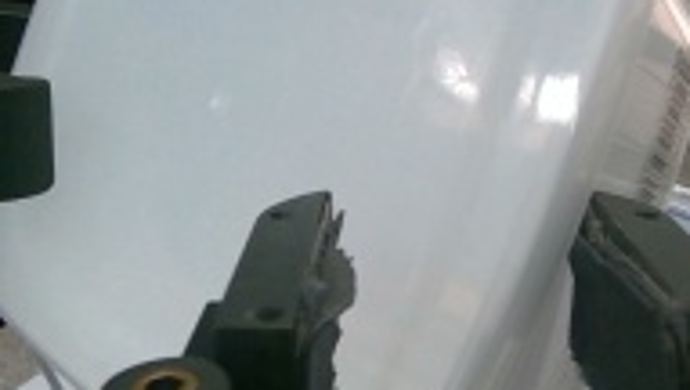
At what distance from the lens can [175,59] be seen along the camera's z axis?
0.576ft

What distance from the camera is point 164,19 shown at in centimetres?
17.7

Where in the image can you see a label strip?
(673, 113)

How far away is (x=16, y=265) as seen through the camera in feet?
0.67

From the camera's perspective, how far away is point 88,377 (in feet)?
0.61

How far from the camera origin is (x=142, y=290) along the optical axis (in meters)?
0.18

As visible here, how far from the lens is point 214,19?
171 millimetres

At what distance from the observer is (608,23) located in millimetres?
104

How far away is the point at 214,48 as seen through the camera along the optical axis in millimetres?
171
